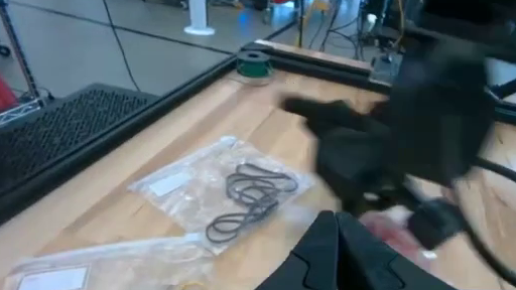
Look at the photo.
- depth reading for the green spool (cm): 66.0
- the green spool breadth (cm): 6.6
